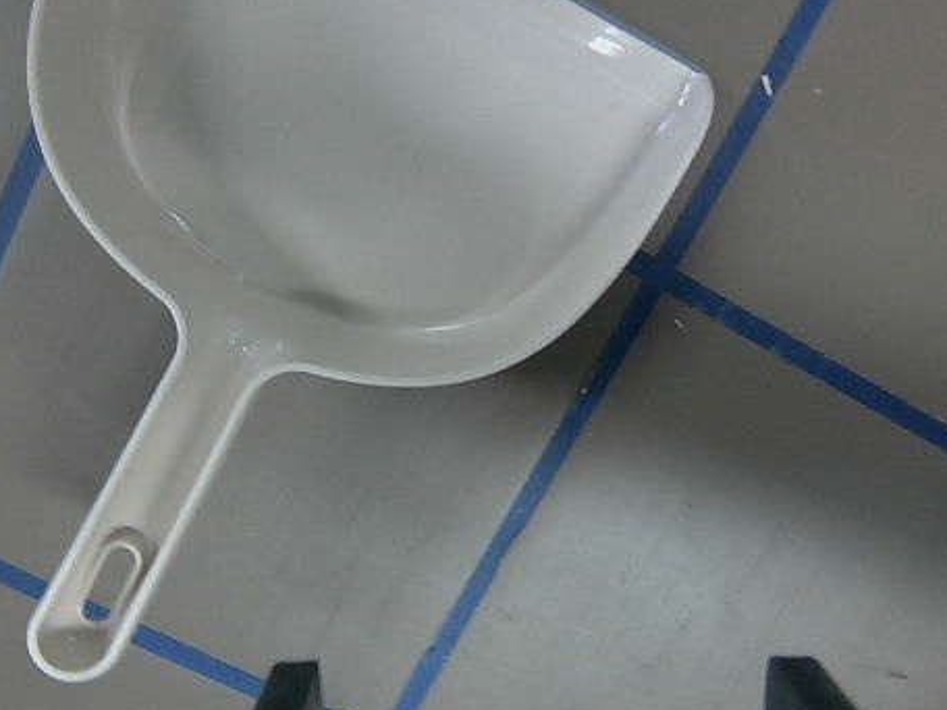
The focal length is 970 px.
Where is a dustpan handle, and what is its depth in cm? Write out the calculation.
Pixel: (123, 547)
Edges: (61, 680), (236, 332)
Size in the image = sqrt((236 - 61)^2 + (680 - 332)^2) = 390 px
Real size ≈ 13.3 cm
Depth = focal length * real size / size in the image = 970 * 13.3 / 390 = 33.1 cm
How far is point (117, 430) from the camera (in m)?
0.397
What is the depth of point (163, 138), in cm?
36.8
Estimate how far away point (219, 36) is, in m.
0.360
